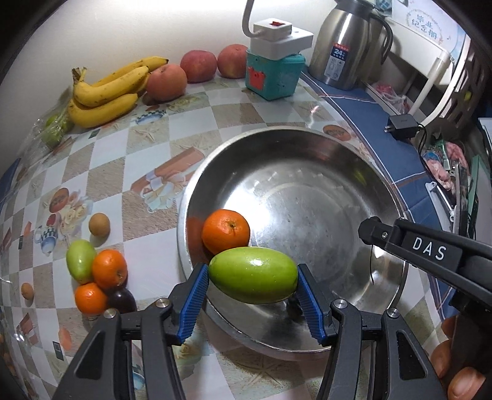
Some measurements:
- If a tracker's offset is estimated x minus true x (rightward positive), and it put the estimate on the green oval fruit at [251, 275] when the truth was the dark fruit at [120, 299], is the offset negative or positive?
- Positive
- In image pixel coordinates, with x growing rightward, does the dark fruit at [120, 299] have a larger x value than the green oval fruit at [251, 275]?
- No
